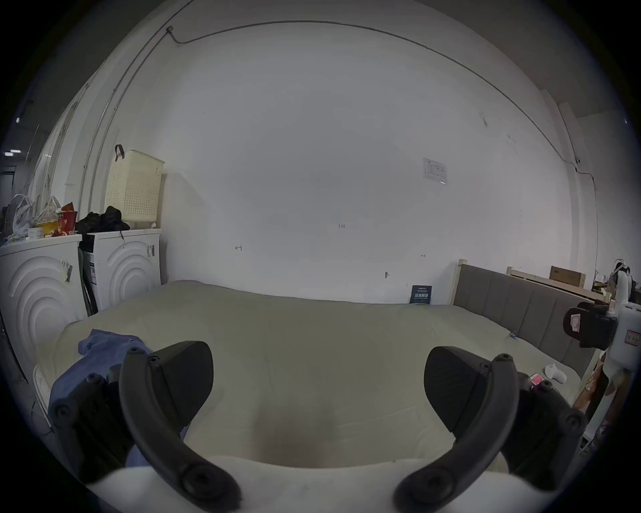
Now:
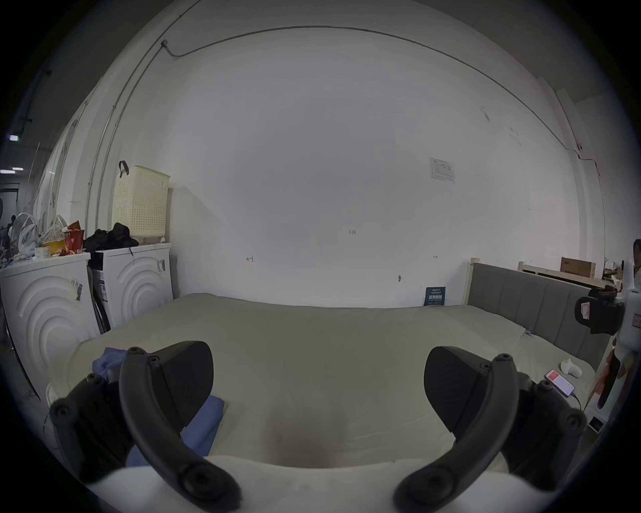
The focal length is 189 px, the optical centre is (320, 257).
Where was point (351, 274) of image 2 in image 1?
[338, 267]
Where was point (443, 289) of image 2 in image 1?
[429, 288]
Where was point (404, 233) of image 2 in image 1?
[393, 230]
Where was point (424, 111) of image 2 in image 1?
[422, 112]
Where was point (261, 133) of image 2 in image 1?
[258, 124]
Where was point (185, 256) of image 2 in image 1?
[175, 242]
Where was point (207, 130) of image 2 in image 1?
[205, 118]
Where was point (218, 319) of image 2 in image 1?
[204, 306]
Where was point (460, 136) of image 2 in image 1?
[457, 140]
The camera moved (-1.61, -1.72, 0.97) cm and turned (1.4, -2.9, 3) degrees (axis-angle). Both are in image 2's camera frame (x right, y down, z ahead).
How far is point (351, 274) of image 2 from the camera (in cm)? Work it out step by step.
In image 1: (338, 267)
Lens distortion: small
With the camera's turn undone = (338, 267) rotated by (-1.4, 2.9, -3) degrees = (348, 270)
Disparity in y = 270 − 274 = -4 px, too small to triangulate
Depth ≈ 116.7 cm
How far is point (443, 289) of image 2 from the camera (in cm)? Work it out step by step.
In image 1: (429, 288)
Lens distortion: too large to triangulate
Depth ≈ 118.2 cm
